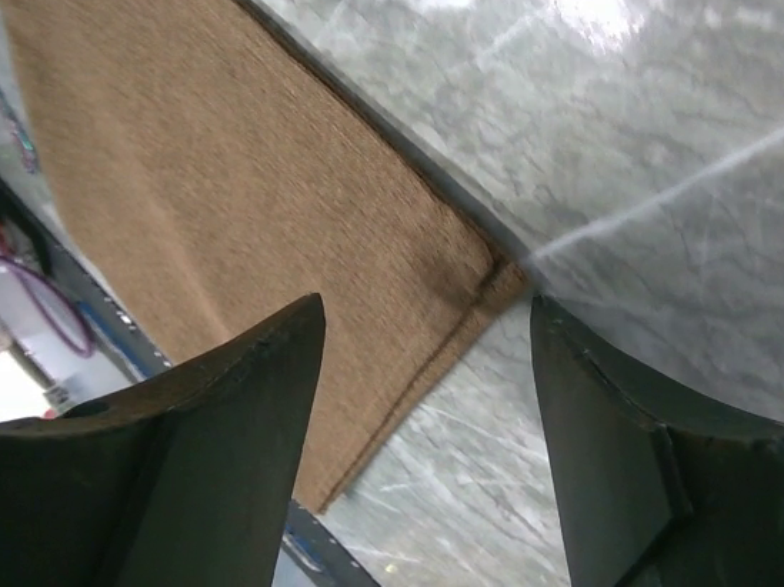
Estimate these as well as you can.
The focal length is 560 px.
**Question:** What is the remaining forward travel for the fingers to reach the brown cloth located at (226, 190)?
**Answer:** 6.9 cm forward.

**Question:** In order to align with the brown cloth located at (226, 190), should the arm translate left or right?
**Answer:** Left.

